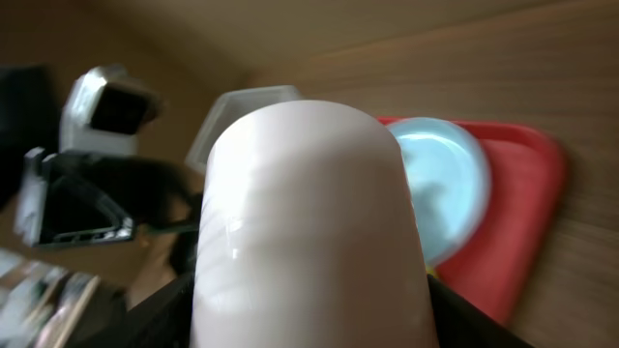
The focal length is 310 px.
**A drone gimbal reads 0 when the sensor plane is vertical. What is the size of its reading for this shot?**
35 degrees

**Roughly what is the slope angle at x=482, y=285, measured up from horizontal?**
1 degree

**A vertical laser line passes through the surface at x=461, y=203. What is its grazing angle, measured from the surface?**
83 degrees

